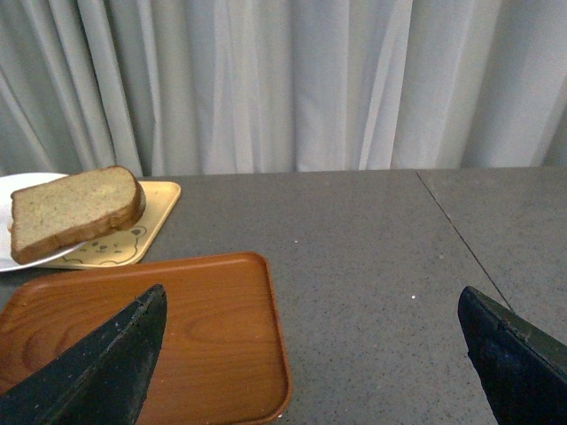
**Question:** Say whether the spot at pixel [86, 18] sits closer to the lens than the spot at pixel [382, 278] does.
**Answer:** no

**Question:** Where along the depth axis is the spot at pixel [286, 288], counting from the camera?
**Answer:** 43.3 cm

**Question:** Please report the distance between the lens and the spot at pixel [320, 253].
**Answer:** 48.8 cm

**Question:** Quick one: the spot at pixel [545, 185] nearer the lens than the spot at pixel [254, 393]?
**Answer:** no

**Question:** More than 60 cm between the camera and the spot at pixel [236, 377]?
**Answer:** no

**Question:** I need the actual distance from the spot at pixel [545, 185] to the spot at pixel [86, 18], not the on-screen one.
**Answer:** 82.9 cm

